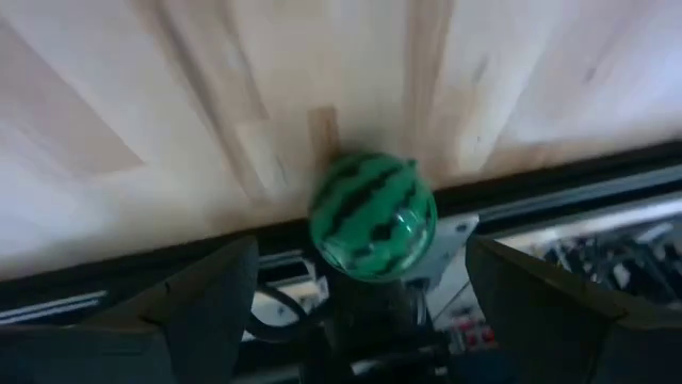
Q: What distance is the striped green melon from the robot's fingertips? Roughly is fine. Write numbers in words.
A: Four centimetres.
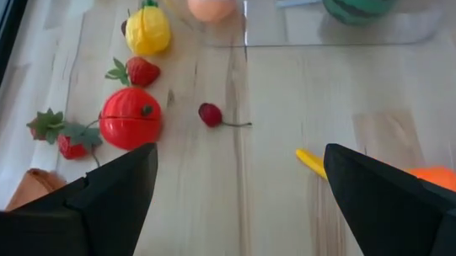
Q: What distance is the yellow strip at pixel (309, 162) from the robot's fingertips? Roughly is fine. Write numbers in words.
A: Thirteen centimetres.
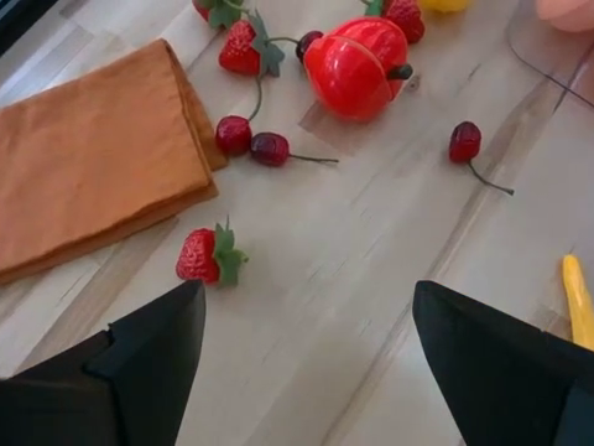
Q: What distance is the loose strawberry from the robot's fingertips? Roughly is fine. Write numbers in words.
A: Twelve centimetres.
